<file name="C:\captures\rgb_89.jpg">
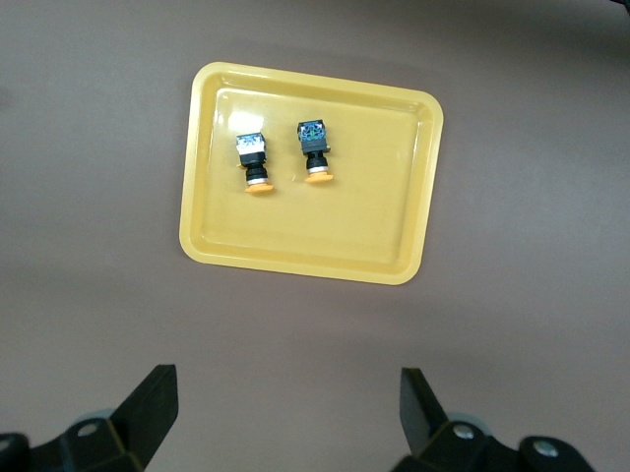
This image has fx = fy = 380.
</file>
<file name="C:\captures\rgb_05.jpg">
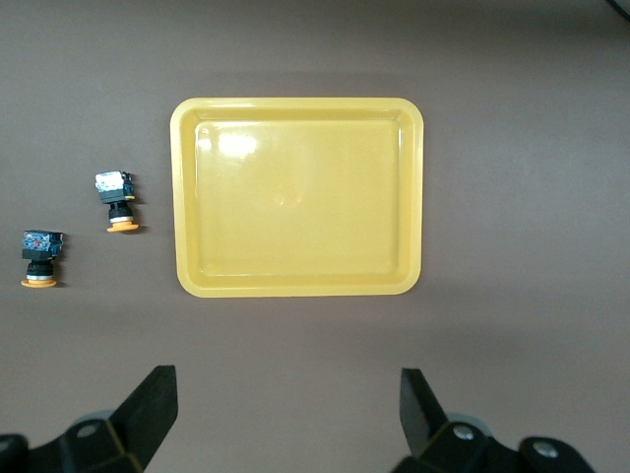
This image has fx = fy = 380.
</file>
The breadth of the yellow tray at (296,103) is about 33.6 cm.
